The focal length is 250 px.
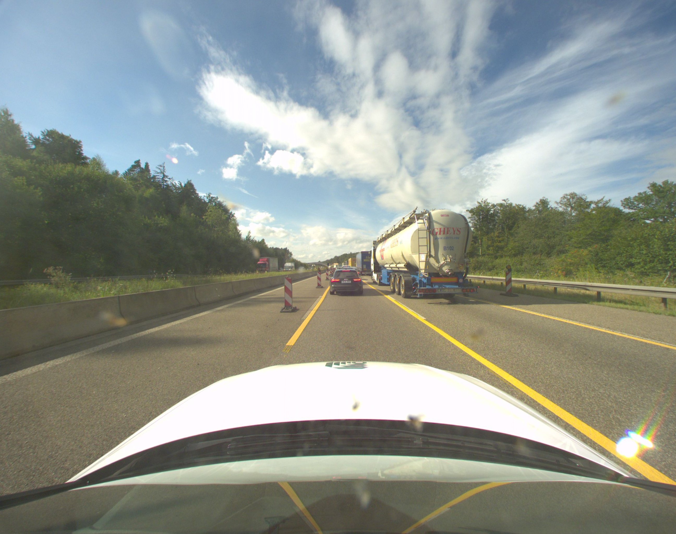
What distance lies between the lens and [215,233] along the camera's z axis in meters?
55.2

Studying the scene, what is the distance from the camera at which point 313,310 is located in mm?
8952

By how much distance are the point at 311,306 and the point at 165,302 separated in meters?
5.07

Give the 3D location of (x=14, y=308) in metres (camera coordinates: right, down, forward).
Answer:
(-6.54, 0.85, 5.04)

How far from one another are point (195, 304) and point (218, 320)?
12.4ft

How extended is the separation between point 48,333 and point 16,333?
49cm

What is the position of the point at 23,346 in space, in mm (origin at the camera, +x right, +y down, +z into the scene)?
(-5959, 1485, 4718)

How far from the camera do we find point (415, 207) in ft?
32.0

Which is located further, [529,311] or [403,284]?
[403,284]

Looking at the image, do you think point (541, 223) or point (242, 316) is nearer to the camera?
point (242, 316)

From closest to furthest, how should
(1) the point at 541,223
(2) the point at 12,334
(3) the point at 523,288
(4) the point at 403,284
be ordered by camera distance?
(2) the point at 12,334 → (4) the point at 403,284 → (3) the point at 523,288 → (1) the point at 541,223

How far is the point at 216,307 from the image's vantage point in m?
9.92

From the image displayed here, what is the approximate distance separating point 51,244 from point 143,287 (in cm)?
2835

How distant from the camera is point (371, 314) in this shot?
8120 mm

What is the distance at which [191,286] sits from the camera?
35.6ft

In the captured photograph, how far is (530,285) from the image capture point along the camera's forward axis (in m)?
14.9

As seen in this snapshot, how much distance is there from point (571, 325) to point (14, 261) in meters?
37.1

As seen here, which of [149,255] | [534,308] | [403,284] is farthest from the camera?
[149,255]

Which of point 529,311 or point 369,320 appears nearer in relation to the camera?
point 369,320

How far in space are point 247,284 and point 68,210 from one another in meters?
24.7

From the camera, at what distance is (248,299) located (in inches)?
488

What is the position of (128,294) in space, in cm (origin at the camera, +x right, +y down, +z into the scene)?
(-619, 83, 732)

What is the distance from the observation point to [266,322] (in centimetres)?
709
